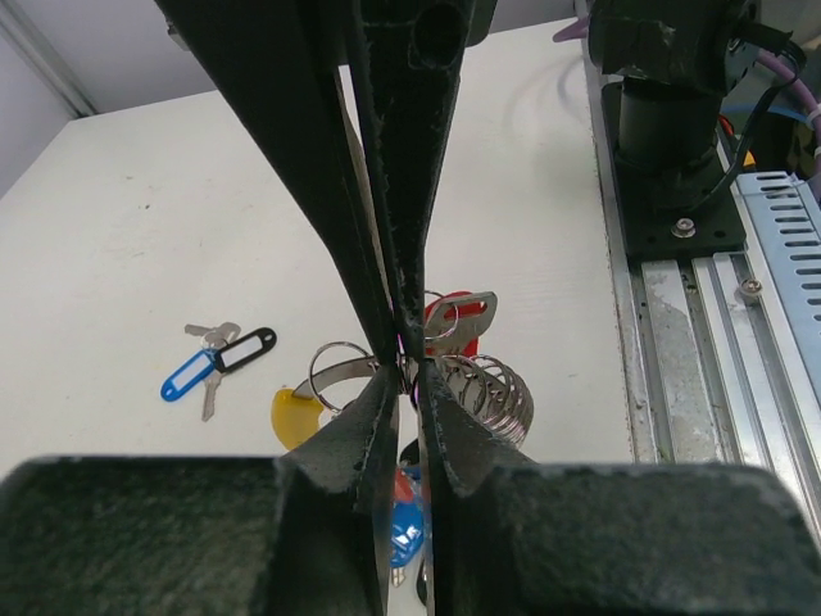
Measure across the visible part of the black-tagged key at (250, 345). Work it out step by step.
Actual span ≈ 4.8 cm
Opposite edges: (216, 366), (275, 332)
Apparent span = √((275 − 216)² + (366 − 332)²) = 68 px
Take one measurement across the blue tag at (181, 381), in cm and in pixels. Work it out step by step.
Actual span ≈ 4.8 cm
Opposite edges: (163, 398), (215, 352)
Apparent span = √((215 − 163)² + (398 − 352)²) = 69 px
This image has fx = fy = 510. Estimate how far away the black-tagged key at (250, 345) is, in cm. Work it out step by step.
Distance = focal length × actual span ÷ apparent span = 510 × 4.8 ÷ 68 = 36.0 cm
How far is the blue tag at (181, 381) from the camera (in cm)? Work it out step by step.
Distance = focal length × actual span ÷ apparent span = 510 × 4.8 ÷ 69 = 35.5 cm
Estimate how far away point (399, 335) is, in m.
0.124
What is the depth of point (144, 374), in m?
0.380
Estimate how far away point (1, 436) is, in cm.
38.0
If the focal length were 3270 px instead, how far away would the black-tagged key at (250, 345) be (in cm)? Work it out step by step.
Distance = focal length × actual span ÷ apparent span = 3270 × 4.8 ÷ 68 = 230.8 cm
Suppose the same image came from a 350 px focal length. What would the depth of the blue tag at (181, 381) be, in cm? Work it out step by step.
Distance = focal length × actual span ÷ apparent span = 350 × 4.8 ÷ 69 = 24.3 cm
